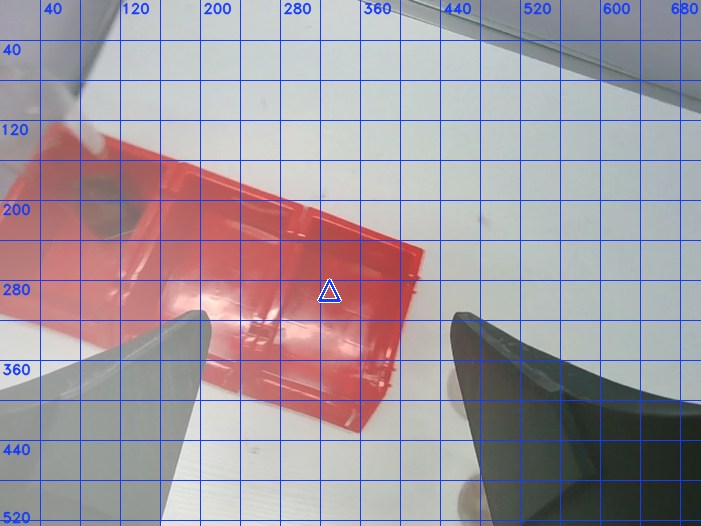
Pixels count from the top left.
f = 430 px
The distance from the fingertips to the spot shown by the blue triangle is 30 centimeters.
